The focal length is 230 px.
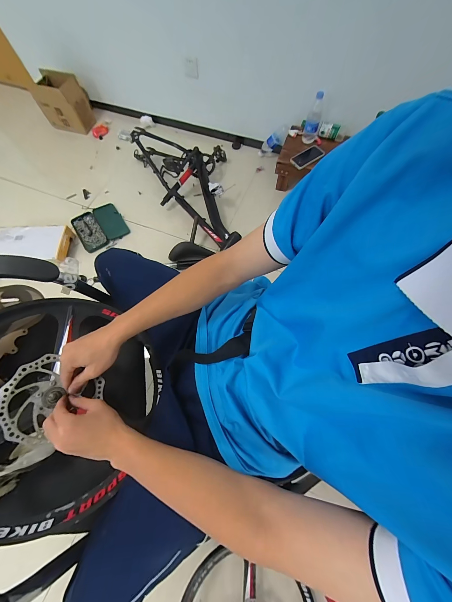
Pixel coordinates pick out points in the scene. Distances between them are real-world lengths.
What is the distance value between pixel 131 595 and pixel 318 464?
0.392 meters

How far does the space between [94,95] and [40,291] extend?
1.662 meters

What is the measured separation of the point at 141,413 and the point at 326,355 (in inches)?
17.17

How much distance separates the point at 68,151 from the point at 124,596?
190.2cm

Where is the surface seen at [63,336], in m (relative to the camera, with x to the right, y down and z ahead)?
(-0.344, 0.076, 0.490)

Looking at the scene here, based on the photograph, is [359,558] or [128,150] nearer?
[359,558]

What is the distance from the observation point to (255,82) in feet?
3.108

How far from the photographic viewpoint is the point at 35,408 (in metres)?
0.399

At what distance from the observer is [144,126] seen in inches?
59.11

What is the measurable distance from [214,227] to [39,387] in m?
0.975

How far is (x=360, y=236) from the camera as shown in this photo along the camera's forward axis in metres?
0.219

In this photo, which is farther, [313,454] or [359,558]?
[313,454]

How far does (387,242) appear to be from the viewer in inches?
8.10

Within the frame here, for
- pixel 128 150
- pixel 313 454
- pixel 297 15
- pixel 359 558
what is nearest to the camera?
pixel 359 558

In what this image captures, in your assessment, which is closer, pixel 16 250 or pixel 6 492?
pixel 6 492

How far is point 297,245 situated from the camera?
10.84 inches

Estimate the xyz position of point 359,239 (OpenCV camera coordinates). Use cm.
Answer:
(12.7, -5.9, 22.0)

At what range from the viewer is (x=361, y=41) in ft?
2.664

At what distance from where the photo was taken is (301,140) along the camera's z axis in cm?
123.4

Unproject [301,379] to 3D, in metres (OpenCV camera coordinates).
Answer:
(0.096, 0.099, 0.294)

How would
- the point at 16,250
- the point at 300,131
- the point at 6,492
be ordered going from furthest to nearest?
the point at 300,131 → the point at 16,250 → the point at 6,492

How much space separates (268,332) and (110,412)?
28.6 centimetres

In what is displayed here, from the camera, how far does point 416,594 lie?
0.159m
